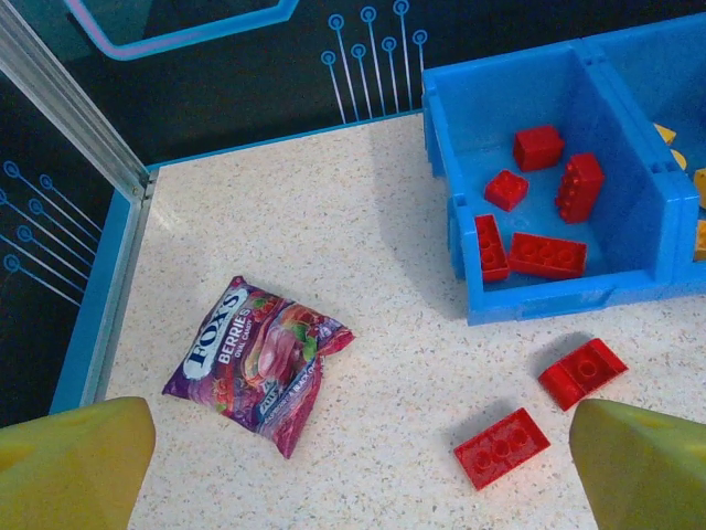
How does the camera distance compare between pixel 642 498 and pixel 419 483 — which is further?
pixel 419 483

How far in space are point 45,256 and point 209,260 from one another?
0.580 feet

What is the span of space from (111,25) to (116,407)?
53.1cm

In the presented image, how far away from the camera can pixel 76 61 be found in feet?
1.635

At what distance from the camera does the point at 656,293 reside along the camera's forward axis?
33.4 centimetres

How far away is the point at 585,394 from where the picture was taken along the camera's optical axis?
32.6 cm

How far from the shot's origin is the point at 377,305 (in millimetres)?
423

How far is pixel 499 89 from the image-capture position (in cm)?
43.4

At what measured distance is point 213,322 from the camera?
410 mm

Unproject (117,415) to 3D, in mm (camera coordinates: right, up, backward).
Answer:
(-45, -29, -82)

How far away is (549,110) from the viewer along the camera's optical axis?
1.465ft

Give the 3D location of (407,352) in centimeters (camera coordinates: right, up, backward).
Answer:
(5.0, -8.0, -39.1)

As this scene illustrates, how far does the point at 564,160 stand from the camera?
1.498ft

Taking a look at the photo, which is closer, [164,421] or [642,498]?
[642,498]

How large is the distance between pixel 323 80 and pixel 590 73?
0.302 metres

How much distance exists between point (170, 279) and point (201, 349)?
5.13 inches

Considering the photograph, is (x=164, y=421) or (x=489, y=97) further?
(x=489, y=97)

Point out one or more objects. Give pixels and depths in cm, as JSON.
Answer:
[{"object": "purple crinkly sweet packet", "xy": [260, 359], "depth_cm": 38.0}]
